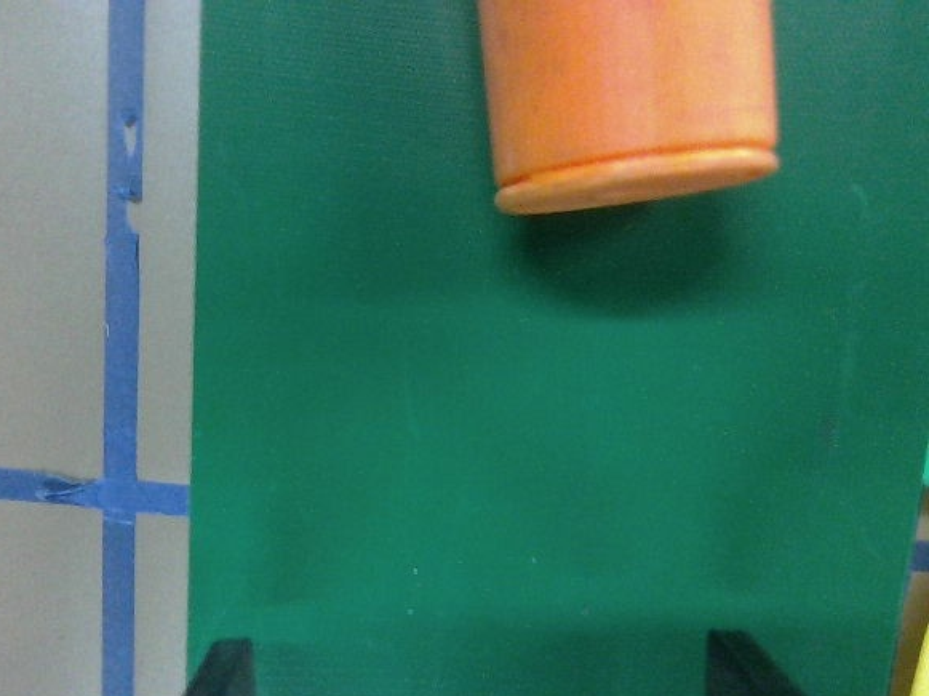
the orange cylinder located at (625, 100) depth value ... 11.3 centimeters
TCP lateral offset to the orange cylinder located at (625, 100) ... right: 2.0 centimeters
